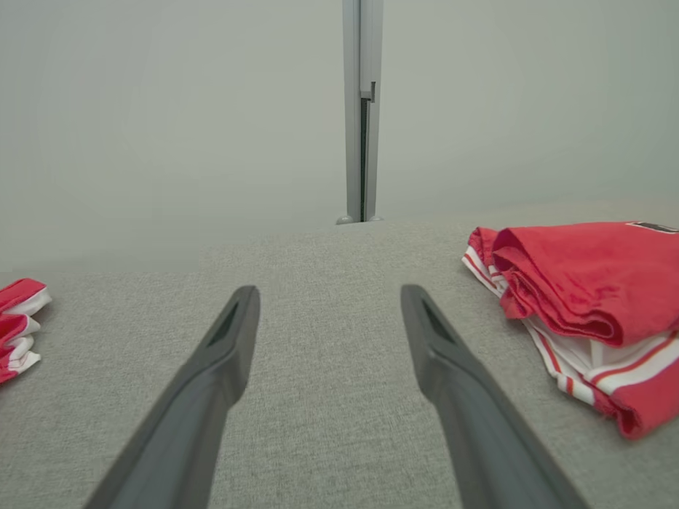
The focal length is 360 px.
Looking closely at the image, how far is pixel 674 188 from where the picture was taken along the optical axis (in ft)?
2.75

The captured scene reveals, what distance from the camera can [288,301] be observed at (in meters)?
0.29

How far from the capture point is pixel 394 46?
2.031ft

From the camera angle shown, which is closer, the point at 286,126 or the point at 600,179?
the point at 286,126

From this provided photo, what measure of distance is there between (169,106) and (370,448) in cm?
64.2

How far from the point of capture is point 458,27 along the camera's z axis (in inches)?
24.31

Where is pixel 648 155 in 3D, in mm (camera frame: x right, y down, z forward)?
(700, -226, 785)

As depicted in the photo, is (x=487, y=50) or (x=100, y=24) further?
(x=487, y=50)

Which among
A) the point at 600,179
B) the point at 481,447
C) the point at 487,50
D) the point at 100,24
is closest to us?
the point at 481,447

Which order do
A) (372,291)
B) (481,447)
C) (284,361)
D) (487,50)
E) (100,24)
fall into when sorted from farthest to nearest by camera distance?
(487,50) > (100,24) > (372,291) > (284,361) > (481,447)

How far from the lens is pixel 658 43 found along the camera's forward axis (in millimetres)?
671

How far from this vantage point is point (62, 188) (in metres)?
0.64

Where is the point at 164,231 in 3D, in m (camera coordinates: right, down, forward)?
(-0.357, -0.046, 0.716)

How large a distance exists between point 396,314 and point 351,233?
0.17m

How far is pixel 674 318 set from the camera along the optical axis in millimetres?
193

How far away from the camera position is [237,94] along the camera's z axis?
0.62 metres

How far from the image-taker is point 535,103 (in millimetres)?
696

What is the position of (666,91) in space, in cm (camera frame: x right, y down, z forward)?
(68.4, -34.2, 72.0)

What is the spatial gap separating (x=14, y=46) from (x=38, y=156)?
0.17 metres

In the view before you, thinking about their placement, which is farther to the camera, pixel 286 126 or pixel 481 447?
pixel 286 126

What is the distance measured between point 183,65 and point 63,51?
18.3 cm

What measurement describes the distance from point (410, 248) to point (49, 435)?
1.037 feet

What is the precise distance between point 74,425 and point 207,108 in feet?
1.85
